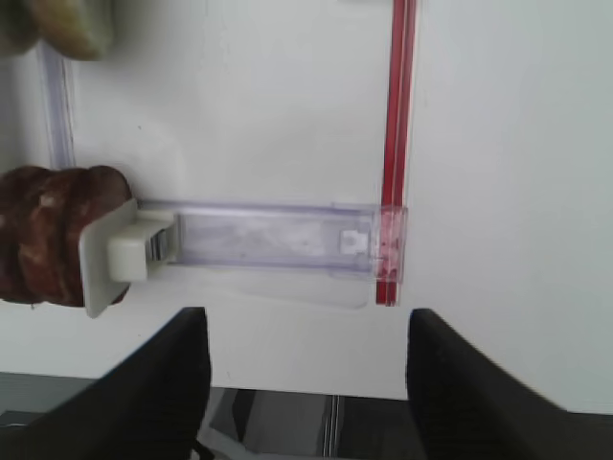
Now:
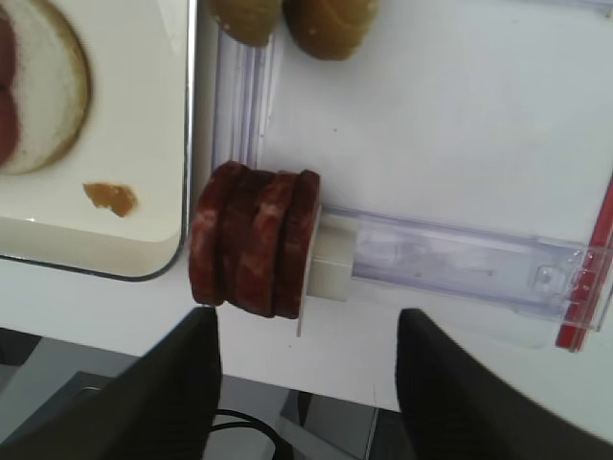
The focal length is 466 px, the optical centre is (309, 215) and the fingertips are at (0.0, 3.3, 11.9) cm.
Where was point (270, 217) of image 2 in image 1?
[43, 207]
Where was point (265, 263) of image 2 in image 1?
[42, 250]
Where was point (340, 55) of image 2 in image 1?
[85, 52]
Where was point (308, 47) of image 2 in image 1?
[62, 50]
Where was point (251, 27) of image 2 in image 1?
out of view
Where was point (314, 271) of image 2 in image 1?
[109, 256]
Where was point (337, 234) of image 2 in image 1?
[145, 223]
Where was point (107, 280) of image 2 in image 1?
out of view
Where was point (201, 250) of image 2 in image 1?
out of view
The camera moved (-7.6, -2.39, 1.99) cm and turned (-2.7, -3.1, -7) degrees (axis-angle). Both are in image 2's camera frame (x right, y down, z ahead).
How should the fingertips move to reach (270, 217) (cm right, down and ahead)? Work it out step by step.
Match in image 1: (43, 207)
Lens distortion: small
Corrected for the turn = (43, 207) rotated by (2.7, 3.1, 7) degrees = (79, 156)
Parallax in x = 79 - 270 = -191 px
Pixels from centre = 79 - 309 = -230 px
Depth = (focal length * move right - pixels from centre * move ahead) / parallax = (466 * (-7.6) - (-230) * 1.99) / (-191) = (-3541.6 - (-457.7)) / (-191) = -3083.9 / (-191) = 16.1 cm
Right of the camera = (x - centre x) * depth / focal length = (270 - 309) * 16.1 / 466 = -1.3 cm
Down from the camera = (y - centre y) * depth / focal length = (217 - 215) * 16.1 / 466 = 0.1 cm
From the fingertips = (right, down, depth) - fingertips = (-1.3, 0.1, 16.1) - (0.0, 3.3, 11.9) = (-1.3, -3.2, 4.2) cm
Between the fingers? no
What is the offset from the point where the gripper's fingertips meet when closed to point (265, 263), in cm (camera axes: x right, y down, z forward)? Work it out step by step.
Match in image 1: (42, 250)
Lens distortion: small
Corrected for the turn = (42, 250) rotated by (2.7, 3.1, 7) degrees = (74, 197)
Parallax in x = 74 - 265 = -191 px
Pixels from centre = 74 - 309 = -235 px
Depth = (focal length * move right - pixels from centre * move ahead) / parallax = (466 * (-7.6) - (-235) * 1.99) / (-191) = (-3541.6 - (-467.65)) / (-191) = -3073.95 / (-191) = 16.1 cm
Right of the camera = (x - centre x) * depth / focal length = (265 - 309) * 16.1 / 466 = -1.5 cm
Down from the camera = (y - centre y) * depth / focal length = (263 - 215) * 16.1 / 466 = 1.7 cm
From the fingertips = (right, down, depth) - fingertips = (-1.5, 1.7, 16.1) - (0.0, 3.3, 11.9) = (-1.5, -1.6, 4.2) cm
Between the fingers? no
